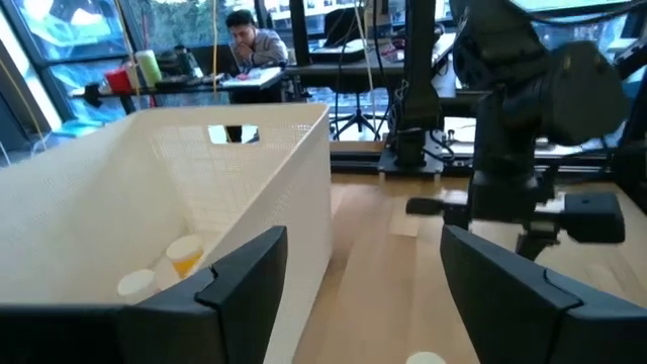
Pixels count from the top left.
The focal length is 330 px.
closest to lens, the spot at pixel (x=160, y=22) or the spot at pixel (x=143, y=62) = The spot at pixel (x=143, y=62).
which nearer the orange-capped bottle near (x=184, y=252) or the bin near (x=152, y=182) = The orange-capped bottle.
depth to the spot at pixel (x=221, y=49) = 211.4cm.
the spot at pixel (x=7, y=211) depth estimate = 31.8cm.
depth at the spot at pixel (x=104, y=183) = 41.1cm.
the spot at pixel (x=236, y=295) depth (from camera) = 6.6cm.
range to the spot at pixel (x=477, y=336) = 8.4cm.
